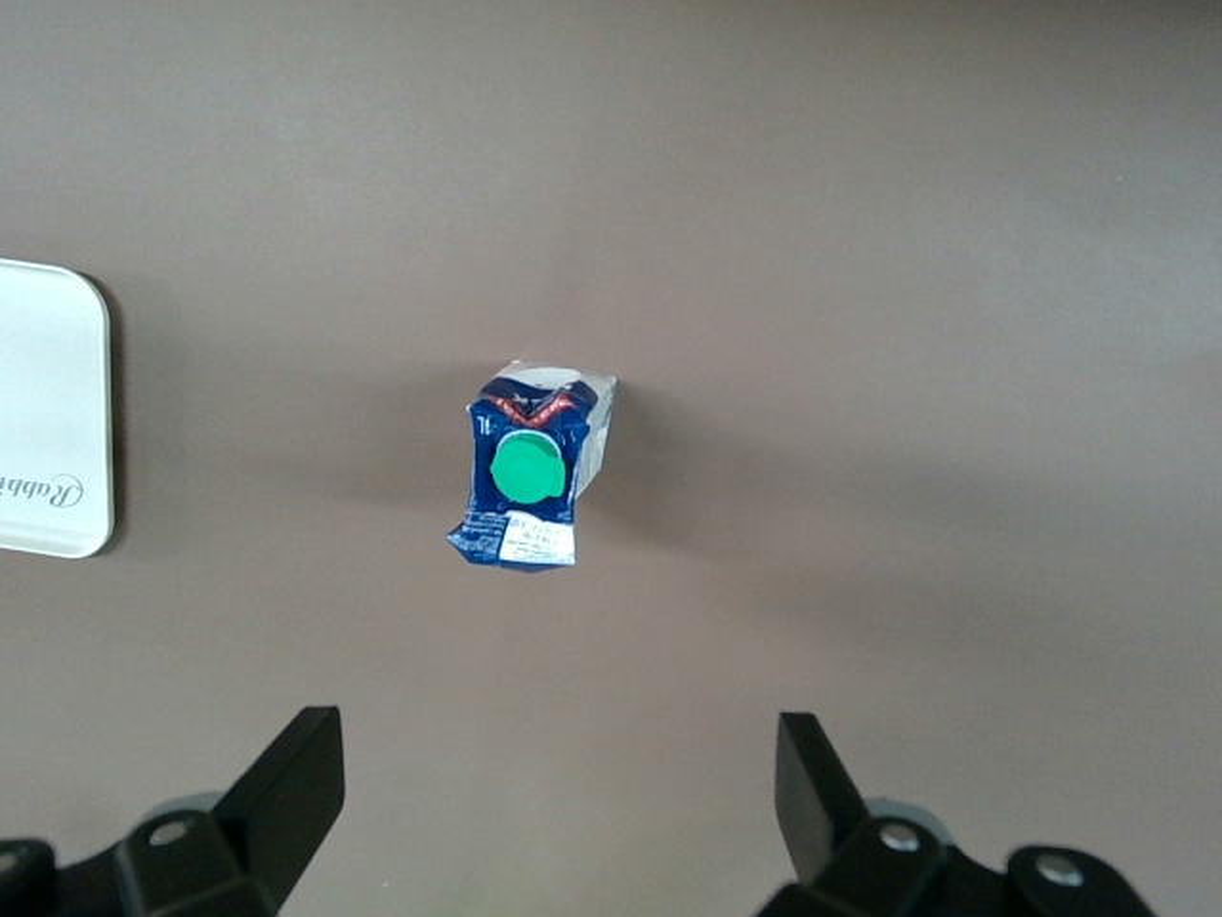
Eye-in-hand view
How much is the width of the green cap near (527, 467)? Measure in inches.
around 1.3 in
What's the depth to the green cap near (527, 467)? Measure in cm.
around 32.5 cm
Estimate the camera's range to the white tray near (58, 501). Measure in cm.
around 56.9 cm
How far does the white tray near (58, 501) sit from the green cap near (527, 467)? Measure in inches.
around 18.3 in
